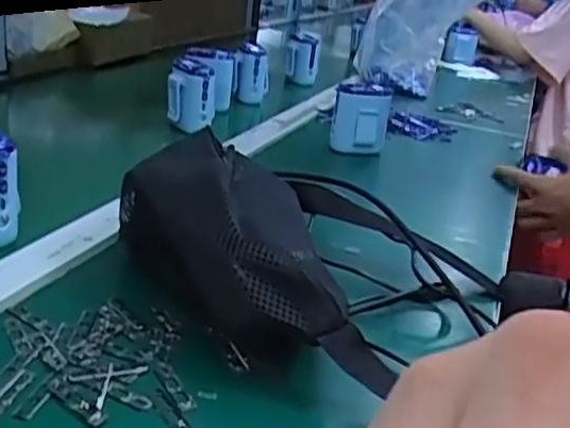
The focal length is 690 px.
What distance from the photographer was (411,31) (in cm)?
124.4

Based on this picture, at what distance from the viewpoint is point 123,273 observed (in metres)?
0.512

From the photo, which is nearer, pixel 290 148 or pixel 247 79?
pixel 290 148

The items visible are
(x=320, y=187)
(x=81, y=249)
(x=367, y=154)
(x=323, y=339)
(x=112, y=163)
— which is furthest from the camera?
(x=112, y=163)

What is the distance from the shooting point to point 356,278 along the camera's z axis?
52.9 cm

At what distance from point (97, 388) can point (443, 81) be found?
1256 mm

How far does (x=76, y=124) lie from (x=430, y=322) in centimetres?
86.9

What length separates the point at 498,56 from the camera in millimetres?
1815

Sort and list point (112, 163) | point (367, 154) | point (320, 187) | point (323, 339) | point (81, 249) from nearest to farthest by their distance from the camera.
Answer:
point (323, 339)
point (81, 249)
point (320, 187)
point (367, 154)
point (112, 163)

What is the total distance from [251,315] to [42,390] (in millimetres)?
120

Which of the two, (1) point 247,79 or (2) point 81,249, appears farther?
(1) point 247,79

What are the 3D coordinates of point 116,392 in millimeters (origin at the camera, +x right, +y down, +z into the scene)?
(-92, 97, 374)

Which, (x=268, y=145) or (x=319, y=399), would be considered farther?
(x=268, y=145)

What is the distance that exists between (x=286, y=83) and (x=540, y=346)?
122.6cm

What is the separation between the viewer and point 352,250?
0.592 metres

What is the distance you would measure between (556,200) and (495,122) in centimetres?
38.2

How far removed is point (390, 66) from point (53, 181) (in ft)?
2.190

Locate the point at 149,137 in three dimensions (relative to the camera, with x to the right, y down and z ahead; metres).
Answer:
(-0.259, -0.145, 1.316)

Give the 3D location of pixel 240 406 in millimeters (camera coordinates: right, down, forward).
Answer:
(-25, 107, 385)

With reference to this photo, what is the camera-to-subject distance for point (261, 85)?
3.546 feet

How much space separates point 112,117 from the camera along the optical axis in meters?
1.229

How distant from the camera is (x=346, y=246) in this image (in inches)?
23.25

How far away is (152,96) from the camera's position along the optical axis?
1.336 m
